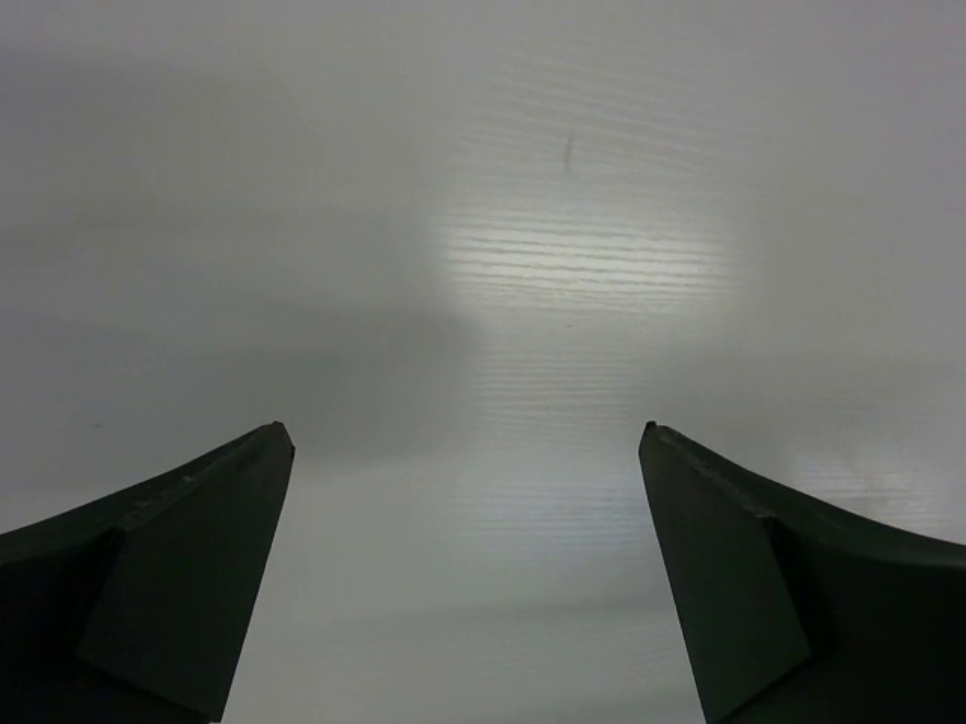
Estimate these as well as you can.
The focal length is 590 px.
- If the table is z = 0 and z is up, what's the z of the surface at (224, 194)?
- Its height is 0.0 inches.
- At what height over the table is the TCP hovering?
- The drop is 3.9 inches.
